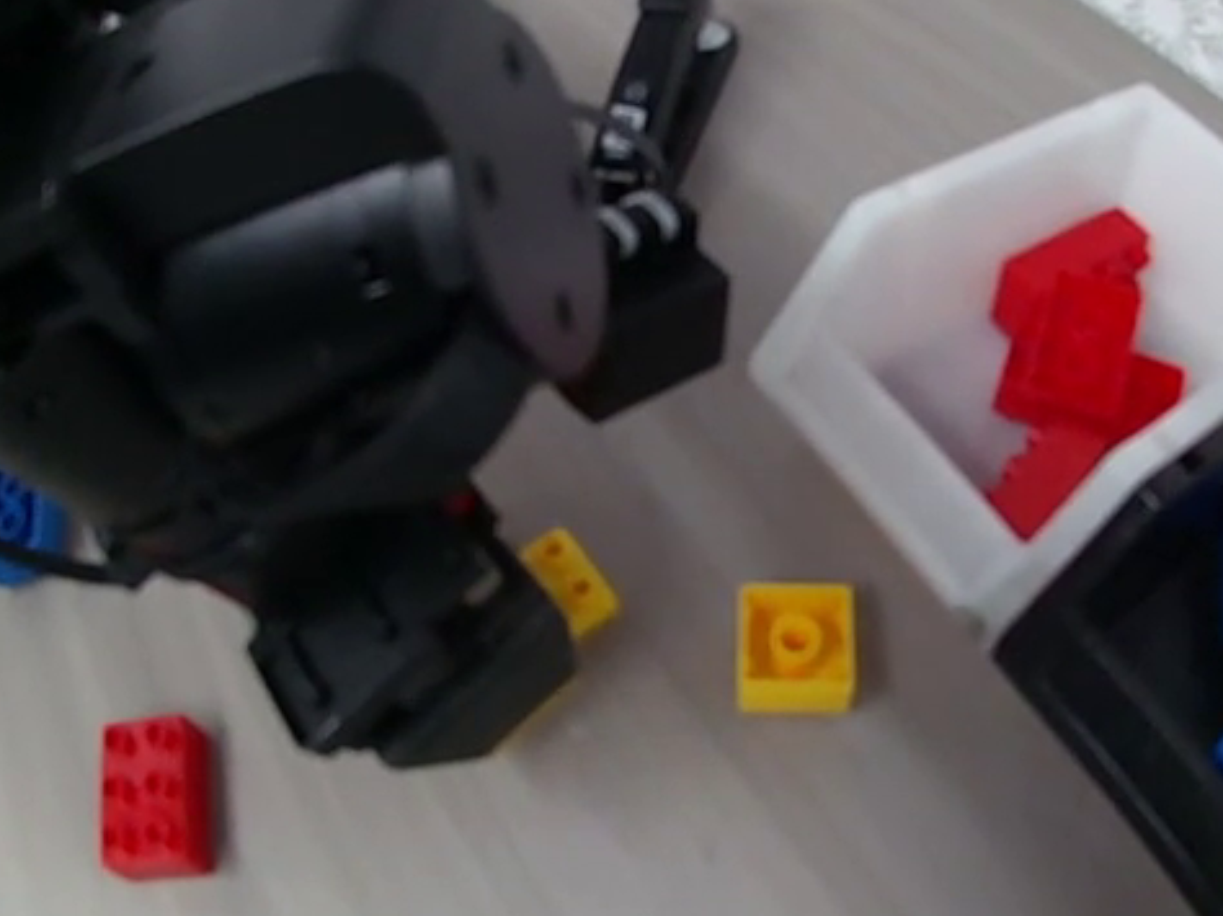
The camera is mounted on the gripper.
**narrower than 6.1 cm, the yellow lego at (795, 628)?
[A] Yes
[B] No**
[A]

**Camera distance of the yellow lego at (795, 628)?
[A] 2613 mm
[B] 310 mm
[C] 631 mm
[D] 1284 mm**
[B]

